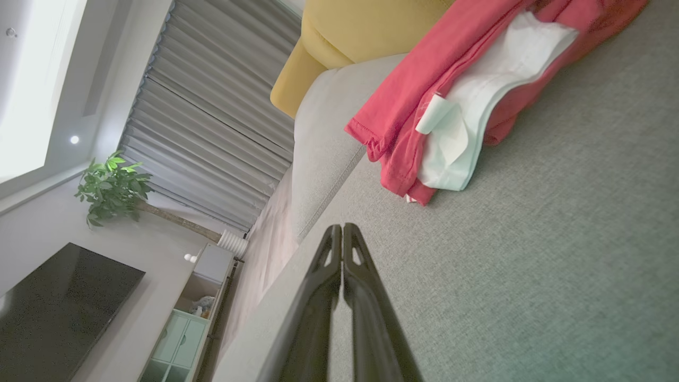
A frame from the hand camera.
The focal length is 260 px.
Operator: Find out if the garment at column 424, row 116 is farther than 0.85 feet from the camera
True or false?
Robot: False.
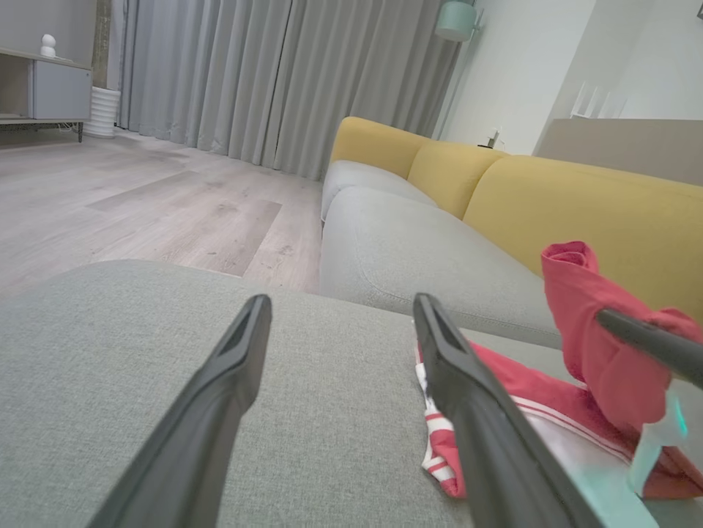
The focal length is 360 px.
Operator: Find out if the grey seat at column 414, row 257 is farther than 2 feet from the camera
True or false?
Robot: True.
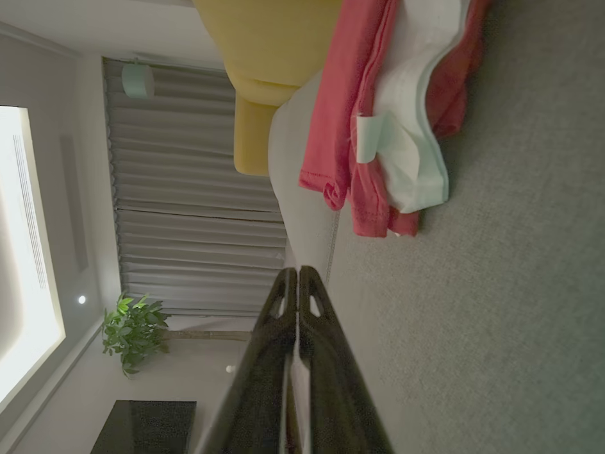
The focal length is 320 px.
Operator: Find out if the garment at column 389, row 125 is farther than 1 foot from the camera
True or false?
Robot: False.
